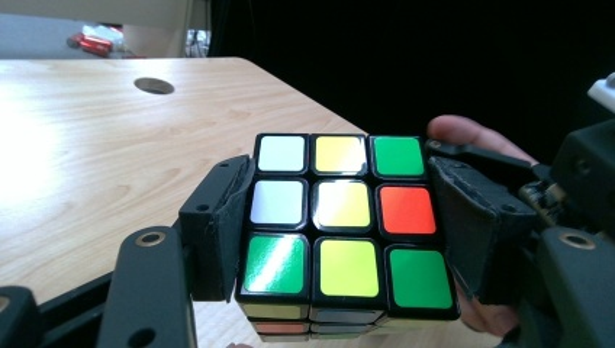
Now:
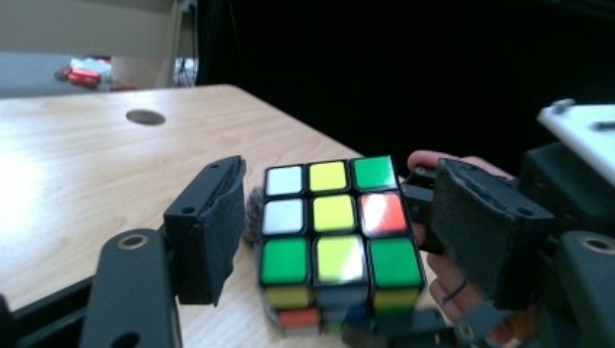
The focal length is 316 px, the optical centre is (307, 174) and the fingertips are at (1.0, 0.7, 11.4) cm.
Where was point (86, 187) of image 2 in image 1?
[91, 153]
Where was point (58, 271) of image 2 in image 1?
[62, 235]
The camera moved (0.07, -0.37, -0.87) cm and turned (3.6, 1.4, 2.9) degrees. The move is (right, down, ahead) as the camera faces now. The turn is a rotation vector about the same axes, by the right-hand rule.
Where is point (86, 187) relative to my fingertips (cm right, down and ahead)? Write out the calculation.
Same point in image 1: (91, 153)
Lens distortion: small
Without the rotation = (91, 153) rotated by (-3.6, -1.4, -2.9) degrees = (79, 184)
Disparity in x = 79 - 86 = -7 px, too small to triangulate
Depth by eye ~ 28.2 cm
Right of the camera ~ -19.9 cm
Down from the camera ~ 1.2 cm
Offset = (right, down, depth) - fingertips = (-19.9, 1.2, 28.2) - (1.0, 0.7, 11.4) = (-20.9, 0.5, 16.8) cm
Between the fingers? no
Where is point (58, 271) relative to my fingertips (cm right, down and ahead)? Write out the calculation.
Same point in image 1: (62, 235)
Lens distortion: small
Without the rotation = (62, 235) rotated by (-3.6, -1.4, -2.9) degrees = (49, 270)
Disparity in x = 49 - 58 = -9 px, too small to triangulate
Depth by eye ~ 20.9 cm
Right of the camera ~ -16.6 cm
Down from the camera ~ 6.5 cm
Offset = (right, down, depth) - fingertips = (-16.6, 6.5, 20.9) - (1.0, 0.7, 11.4) = (-17.6, 5.8, 9.5) cm
Between the fingers? no
